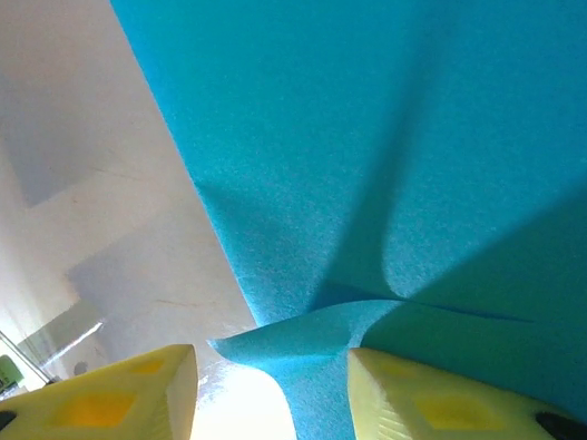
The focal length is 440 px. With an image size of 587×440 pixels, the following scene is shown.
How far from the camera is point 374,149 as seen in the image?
6.4 cm

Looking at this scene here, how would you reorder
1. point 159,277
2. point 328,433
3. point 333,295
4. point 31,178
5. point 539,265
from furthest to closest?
point 31,178
point 159,277
point 328,433
point 333,295
point 539,265

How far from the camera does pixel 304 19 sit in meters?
0.060

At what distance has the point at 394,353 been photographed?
0.085 m

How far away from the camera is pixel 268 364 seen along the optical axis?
107 mm

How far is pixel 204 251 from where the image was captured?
0.363ft

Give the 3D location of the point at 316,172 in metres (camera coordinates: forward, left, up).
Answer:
(0.073, -0.004, 0.008)

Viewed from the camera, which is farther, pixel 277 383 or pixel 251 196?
pixel 277 383

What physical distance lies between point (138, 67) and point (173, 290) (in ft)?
0.234

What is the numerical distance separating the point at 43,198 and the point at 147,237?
0.069 m

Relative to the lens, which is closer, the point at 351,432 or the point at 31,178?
the point at 351,432

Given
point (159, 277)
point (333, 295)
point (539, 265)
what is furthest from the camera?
point (159, 277)

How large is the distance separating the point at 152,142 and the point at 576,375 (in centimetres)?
9.0

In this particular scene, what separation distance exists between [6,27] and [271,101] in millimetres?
92

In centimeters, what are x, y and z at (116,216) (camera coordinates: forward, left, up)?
(13.2, 5.5, 0.1)

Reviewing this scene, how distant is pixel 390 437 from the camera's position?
0.071 m

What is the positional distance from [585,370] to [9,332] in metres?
0.567

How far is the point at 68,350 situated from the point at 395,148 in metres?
0.309

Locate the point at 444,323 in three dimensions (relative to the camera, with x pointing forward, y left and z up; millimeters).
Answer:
(74, -25, -17)

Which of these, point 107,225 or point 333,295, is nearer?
point 333,295

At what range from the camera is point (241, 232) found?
95 millimetres

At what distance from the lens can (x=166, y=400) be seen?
7.1cm

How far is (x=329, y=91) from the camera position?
0.064 meters
